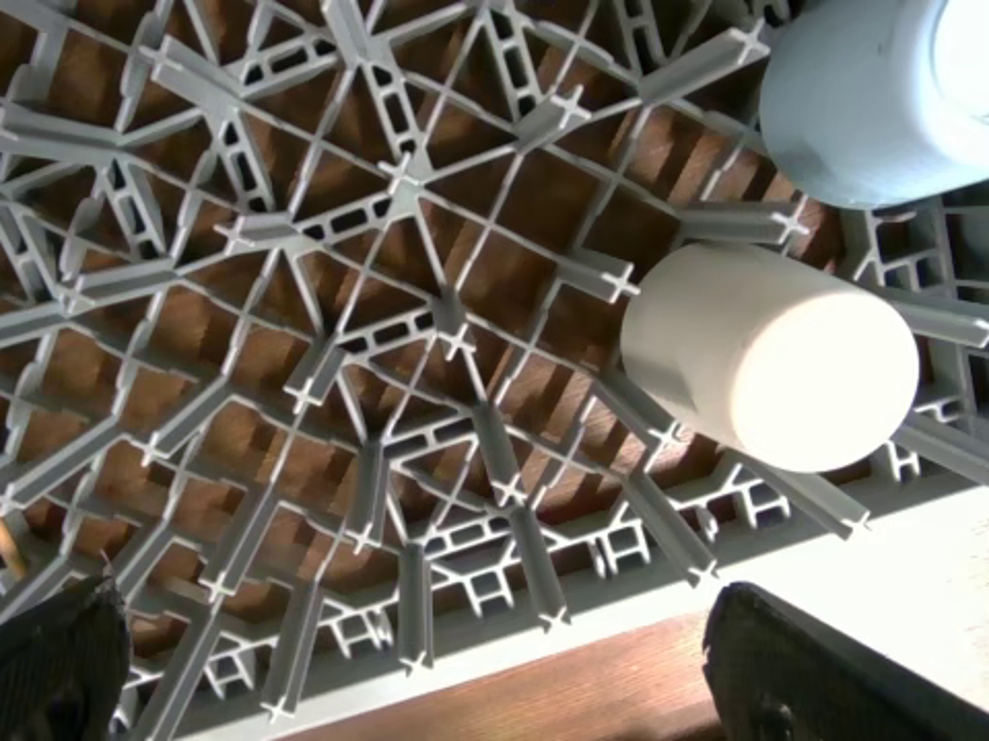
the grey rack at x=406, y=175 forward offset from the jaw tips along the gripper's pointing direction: 198 mm.
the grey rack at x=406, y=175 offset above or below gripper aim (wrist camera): Up by 31 mm.
